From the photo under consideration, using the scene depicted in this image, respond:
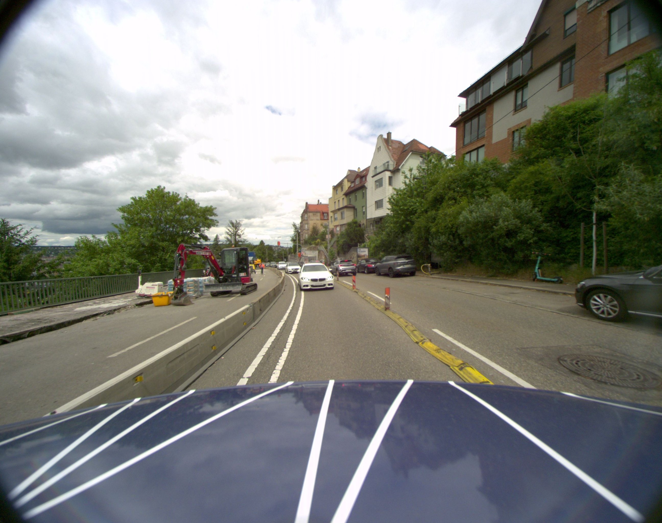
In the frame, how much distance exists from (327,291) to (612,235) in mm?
11179

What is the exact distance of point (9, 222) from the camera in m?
18.5

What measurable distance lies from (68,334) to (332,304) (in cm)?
764

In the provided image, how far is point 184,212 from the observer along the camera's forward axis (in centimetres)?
2141

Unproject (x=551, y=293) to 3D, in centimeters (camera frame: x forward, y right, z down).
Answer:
(771, 727, 98)

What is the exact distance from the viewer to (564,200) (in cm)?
979

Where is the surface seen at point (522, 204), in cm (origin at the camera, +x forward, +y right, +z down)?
(1053, 861, -268)

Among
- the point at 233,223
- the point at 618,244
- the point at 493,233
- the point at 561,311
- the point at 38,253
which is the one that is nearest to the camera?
the point at 561,311

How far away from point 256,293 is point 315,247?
1755 inches

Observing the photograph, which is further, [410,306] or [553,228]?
[553,228]

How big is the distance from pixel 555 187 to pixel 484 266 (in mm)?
4472

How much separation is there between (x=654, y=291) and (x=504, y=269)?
801 cm

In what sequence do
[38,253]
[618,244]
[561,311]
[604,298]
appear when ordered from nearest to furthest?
[604,298], [561,311], [618,244], [38,253]

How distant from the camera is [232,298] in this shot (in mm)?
11518

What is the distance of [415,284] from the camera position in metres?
13.0

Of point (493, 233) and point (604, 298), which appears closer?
point (604, 298)

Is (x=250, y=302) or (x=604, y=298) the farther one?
(x=250, y=302)

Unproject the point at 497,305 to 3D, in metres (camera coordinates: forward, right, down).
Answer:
(7.23, 5.14, 1.27)

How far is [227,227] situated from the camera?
3140 inches

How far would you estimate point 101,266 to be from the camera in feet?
51.7

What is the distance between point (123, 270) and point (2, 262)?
451 inches

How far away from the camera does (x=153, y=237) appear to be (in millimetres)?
20272

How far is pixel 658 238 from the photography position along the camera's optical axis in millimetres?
6181
